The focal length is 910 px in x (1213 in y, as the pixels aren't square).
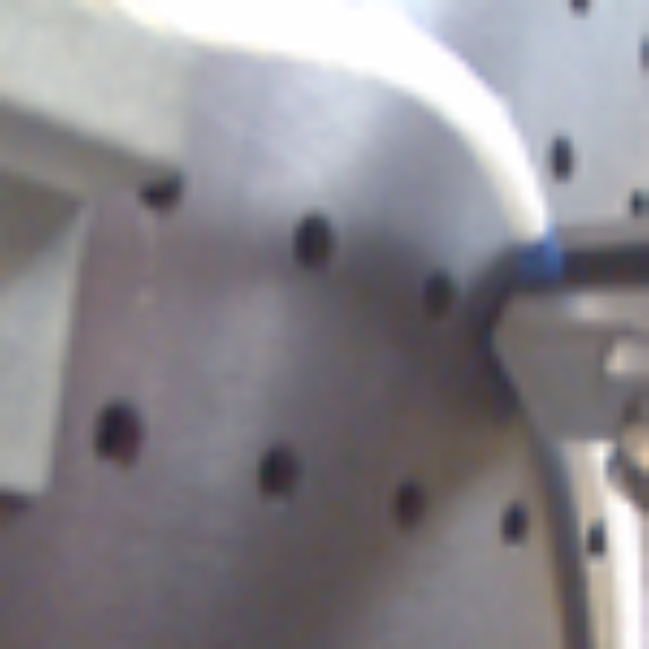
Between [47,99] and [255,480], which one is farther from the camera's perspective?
[255,480]

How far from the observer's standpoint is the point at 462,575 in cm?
14.6

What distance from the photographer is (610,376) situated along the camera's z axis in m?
0.116

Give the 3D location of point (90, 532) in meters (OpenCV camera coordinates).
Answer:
(-0.029, 0.019, 0.109)

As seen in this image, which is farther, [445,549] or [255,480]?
[445,549]

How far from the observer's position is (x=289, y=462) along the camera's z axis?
129mm

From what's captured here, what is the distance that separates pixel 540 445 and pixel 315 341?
0.051m

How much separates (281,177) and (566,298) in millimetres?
42

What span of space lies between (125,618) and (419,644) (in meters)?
0.051

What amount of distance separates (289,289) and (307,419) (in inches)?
0.55

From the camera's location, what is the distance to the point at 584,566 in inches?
6.50

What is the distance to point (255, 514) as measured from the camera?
0.123m

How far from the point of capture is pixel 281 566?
125mm

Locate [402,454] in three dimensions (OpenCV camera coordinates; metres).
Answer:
(0.012, 0.015, 0.138)

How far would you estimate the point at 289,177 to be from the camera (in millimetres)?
125

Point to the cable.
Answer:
[462,99]

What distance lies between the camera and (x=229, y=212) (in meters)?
0.119

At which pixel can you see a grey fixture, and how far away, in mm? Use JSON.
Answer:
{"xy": [4, 160], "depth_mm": 93}

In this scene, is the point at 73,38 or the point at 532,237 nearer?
the point at 73,38
